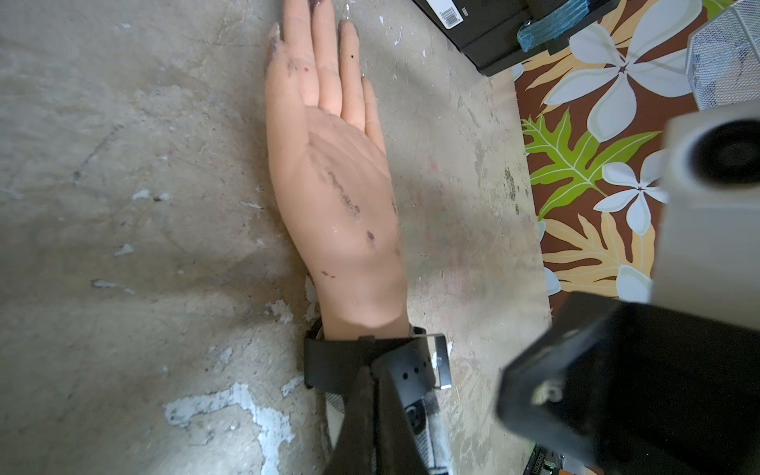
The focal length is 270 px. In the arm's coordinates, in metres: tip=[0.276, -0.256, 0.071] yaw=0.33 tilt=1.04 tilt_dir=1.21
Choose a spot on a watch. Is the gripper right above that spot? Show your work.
Watch: pixel (329, 361)
Where the gripper would land: (326, 371)
Gap right in the picture ≈ 0.002 m
Gap up in the picture ≈ 0.003 m
Picture right, in the arm's axes = (cos(yaw), sin(yaw)) = (cos(0.33), sin(0.33)) = (0.946, 0.324)
Picture up, in the arm's axes = (-sin(yaw), cos(yaw)) = (-0.324, 0.946)
Move = gap right * picture right + gap up * picture up = 0.002 * (0.946, 0.324) + 0.003 * (-0.324, 0.946) = (0.001, 0.003) m
Target = tip + move = (0.276, -0.256) + (0.001, 0.003) = (0.277, -0.253) m
Distance to move = sqrt(0.001^2 + 0.003^2) = 0.003 m
Lined up (within 0.02 m)? 0.003 < 0.02, so yes
